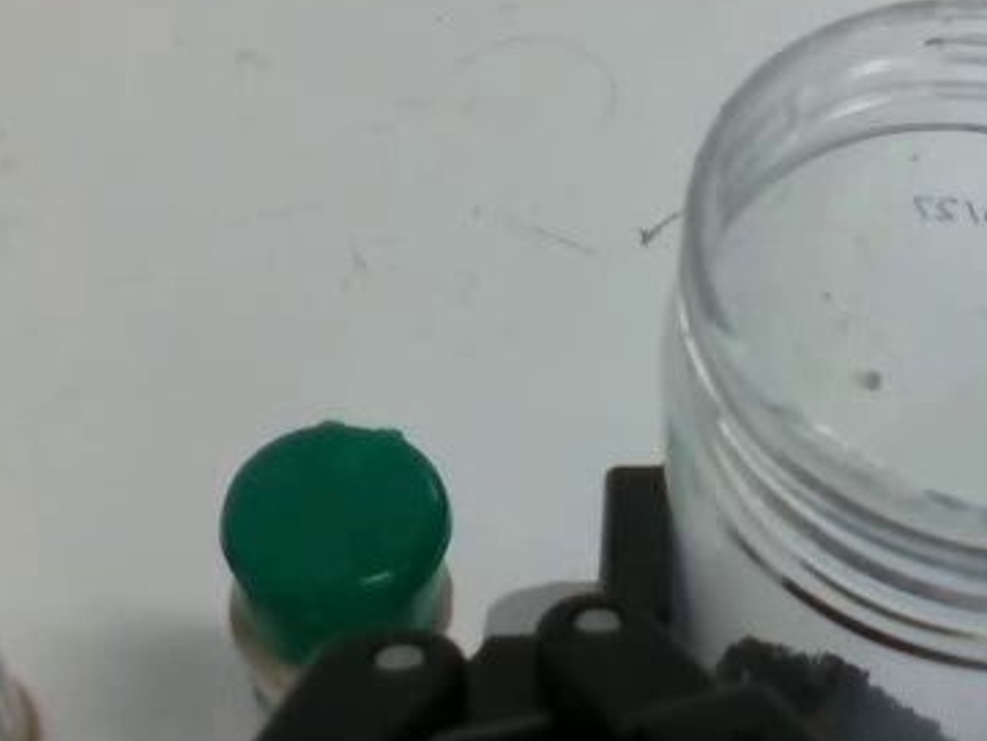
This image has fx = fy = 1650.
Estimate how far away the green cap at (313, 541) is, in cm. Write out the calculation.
True size ~ 3.4 cm
Edge pixels: (231, 566), (446, 502)
Size in pixels = sqrt((446 - 231)**2 + (566 - 502)**2) = 224 px
Depth = focal length * true size / size in pixels = 1650 * 3.4 / 224 = 25.0 cm
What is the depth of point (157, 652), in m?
0.353
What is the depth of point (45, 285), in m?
0.410
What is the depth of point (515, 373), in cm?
40.9
